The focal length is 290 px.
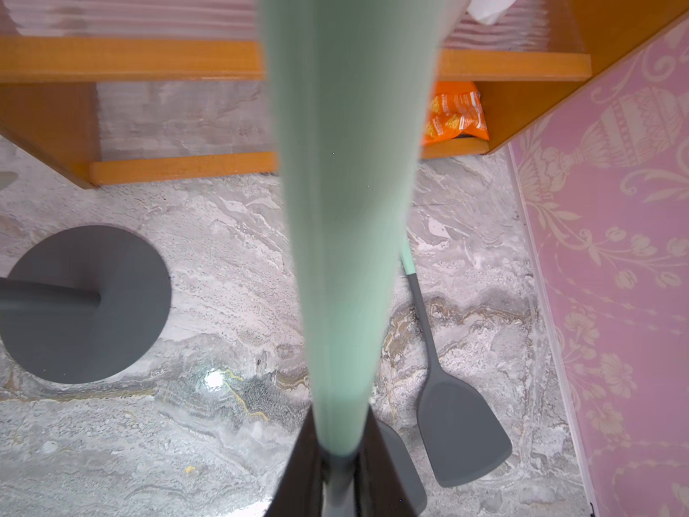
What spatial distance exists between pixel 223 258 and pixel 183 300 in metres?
0.056

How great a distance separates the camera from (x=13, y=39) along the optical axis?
0.150 m

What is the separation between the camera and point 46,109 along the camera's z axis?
220 mm

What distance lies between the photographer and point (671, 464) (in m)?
0.360

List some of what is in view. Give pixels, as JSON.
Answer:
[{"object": "spatula", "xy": [342, 223]}]

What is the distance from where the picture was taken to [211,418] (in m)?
0.288

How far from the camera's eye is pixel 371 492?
0.207 feet

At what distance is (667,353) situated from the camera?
1.150 ft

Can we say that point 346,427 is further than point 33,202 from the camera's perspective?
No

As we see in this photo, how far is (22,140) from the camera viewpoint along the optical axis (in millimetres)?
197

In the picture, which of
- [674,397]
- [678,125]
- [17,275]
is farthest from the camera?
[674,397]

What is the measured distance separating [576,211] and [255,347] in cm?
46.8

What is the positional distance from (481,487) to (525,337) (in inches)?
7.09

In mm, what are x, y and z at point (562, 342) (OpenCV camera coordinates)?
(340, 122, 466)

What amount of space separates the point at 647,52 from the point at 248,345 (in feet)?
1.766

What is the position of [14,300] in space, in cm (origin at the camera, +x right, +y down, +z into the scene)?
(-21.9, 2.6, 18.5)

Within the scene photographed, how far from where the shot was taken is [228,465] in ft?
0.936

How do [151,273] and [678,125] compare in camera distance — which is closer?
[151,273]
